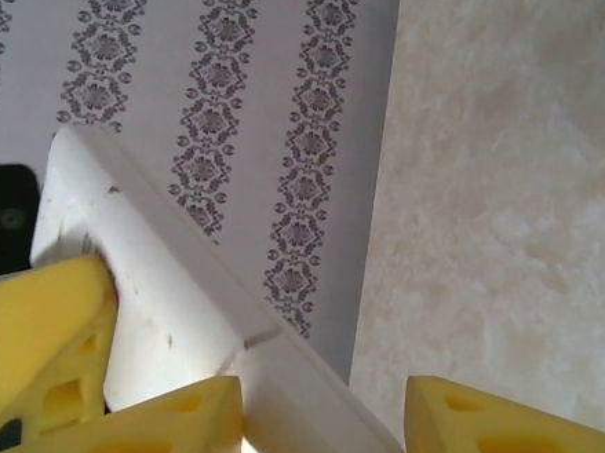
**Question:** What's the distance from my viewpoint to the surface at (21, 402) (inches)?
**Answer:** 4.8 in

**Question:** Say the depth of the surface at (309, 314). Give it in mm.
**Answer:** 704 mm

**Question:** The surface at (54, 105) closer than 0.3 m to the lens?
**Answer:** no

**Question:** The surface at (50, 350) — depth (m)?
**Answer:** 0.122 m

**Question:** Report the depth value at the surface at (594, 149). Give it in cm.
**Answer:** 34.3 cm

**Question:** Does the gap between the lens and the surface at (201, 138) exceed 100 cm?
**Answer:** no

